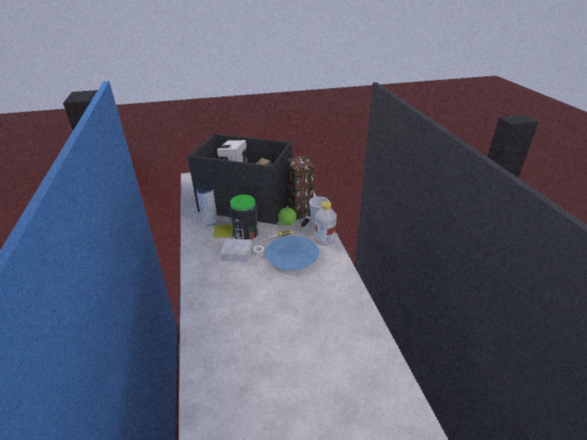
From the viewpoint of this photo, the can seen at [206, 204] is one hundred twenty-nine centimetres away.
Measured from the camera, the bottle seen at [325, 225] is one hundred twenty centimetres away.
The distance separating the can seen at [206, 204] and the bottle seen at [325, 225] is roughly forty centimetres.
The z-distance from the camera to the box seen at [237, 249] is one hundred nineteen centimetres.
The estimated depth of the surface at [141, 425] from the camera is one hundred nineteen centimetres.
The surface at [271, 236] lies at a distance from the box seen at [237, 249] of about fourteen centimetres.
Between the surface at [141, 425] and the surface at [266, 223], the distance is seventy-three centimetres.
